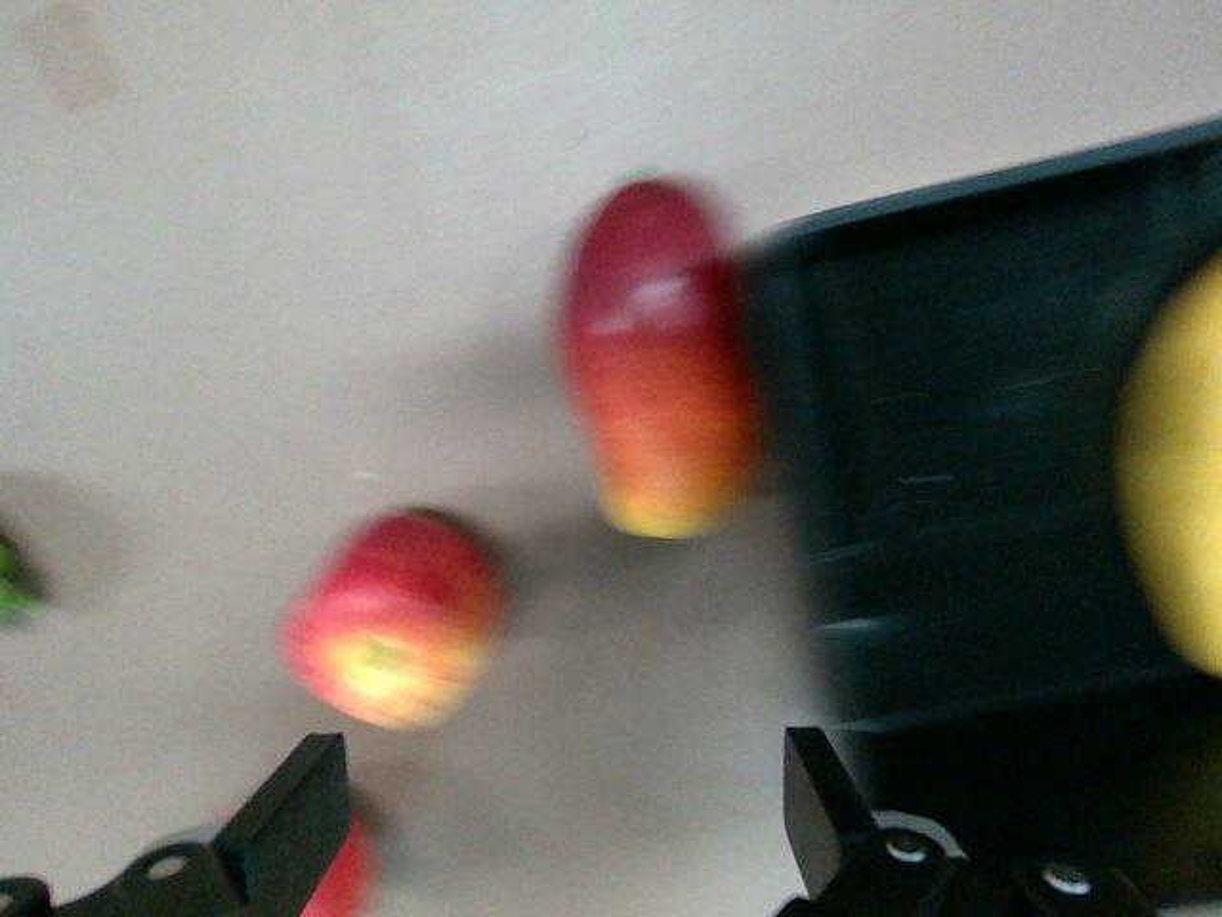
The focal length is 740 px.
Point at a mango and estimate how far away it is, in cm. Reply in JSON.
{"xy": [659, 363], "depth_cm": 21.5}
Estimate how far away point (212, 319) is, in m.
0.272
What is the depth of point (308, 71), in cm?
24.4
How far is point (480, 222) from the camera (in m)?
0.260
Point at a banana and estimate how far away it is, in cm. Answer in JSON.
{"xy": [1179, 476], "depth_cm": 26.9}
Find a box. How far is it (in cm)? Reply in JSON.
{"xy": [955, 440], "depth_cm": 28.3}
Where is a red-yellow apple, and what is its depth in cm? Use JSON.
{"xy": [392, 614], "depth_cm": 24.3}
